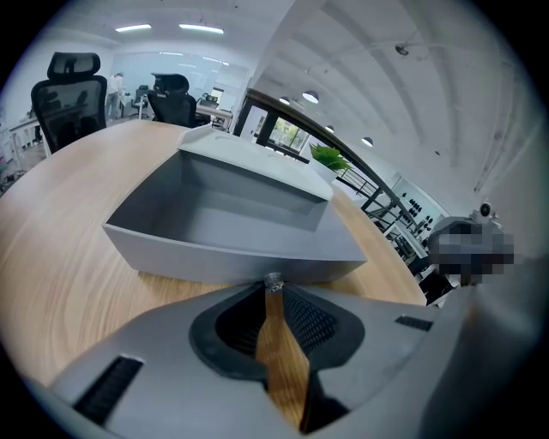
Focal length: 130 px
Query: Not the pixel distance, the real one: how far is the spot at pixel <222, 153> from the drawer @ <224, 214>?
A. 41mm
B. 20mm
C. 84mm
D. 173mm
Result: C
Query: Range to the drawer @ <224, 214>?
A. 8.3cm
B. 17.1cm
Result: B
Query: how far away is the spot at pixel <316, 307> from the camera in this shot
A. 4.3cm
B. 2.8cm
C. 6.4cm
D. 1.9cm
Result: C
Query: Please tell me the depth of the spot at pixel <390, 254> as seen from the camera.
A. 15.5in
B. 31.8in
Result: A
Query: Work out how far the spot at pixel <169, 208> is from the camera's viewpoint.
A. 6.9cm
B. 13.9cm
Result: B
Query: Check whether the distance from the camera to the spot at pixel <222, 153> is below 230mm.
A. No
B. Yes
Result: B
